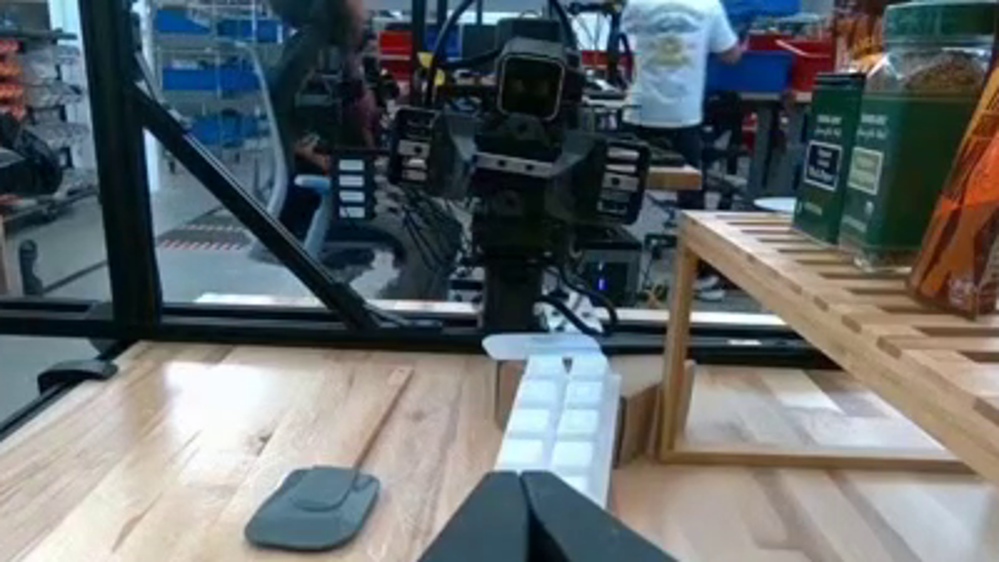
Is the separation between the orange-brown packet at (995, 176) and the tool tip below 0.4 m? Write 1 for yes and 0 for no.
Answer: 1
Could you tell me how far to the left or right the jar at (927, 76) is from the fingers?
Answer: 0.179 m right or so.
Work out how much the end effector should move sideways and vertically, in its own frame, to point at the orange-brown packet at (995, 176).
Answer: It's 0.176 m right and 0.024 m up in the gripper's frame.
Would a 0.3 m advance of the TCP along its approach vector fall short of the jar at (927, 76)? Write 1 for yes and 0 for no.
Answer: 0
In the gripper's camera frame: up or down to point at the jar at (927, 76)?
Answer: Up.
